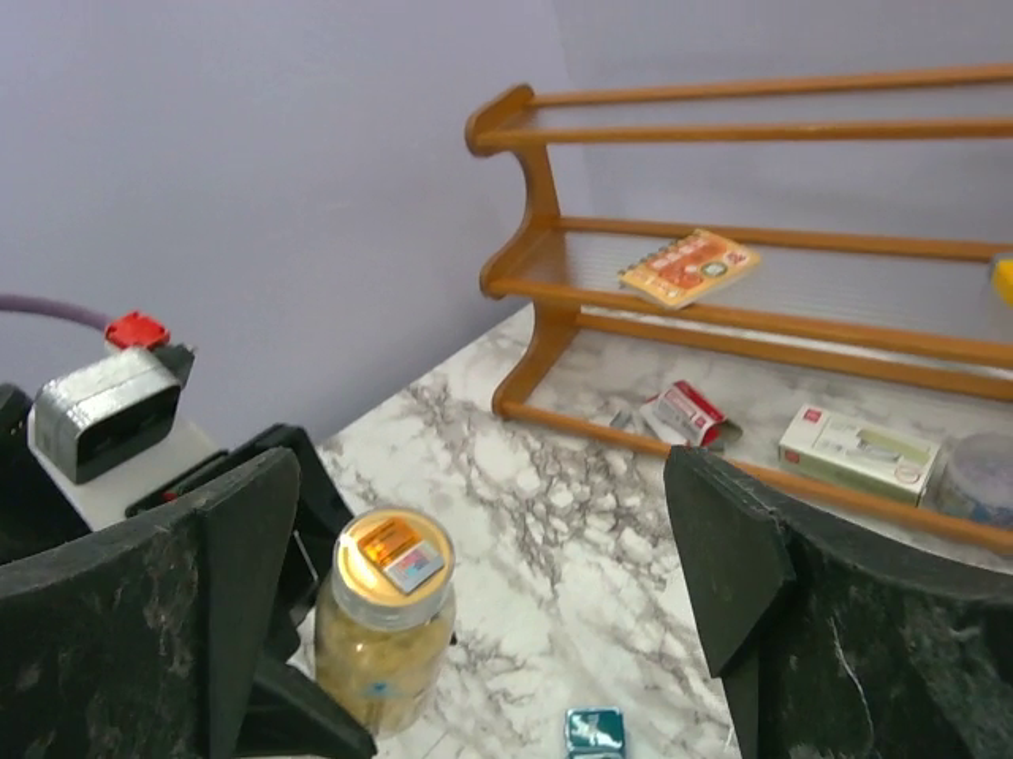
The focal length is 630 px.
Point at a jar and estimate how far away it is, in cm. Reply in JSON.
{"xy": [385, 601], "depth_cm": 19.1}
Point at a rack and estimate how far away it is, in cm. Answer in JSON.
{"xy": [540, 268], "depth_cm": 64.0}
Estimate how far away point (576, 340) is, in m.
0.781
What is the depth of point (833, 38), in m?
0.541
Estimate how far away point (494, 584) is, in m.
0.551
